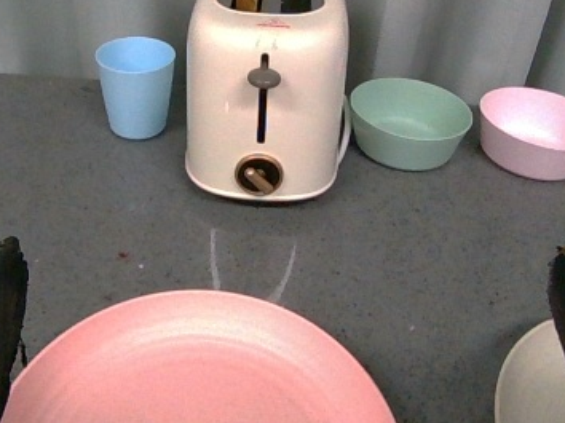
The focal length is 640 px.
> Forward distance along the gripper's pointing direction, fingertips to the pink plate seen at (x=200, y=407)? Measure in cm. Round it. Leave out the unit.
17
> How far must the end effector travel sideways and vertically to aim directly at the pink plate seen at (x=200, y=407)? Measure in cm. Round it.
left 3 and down 27
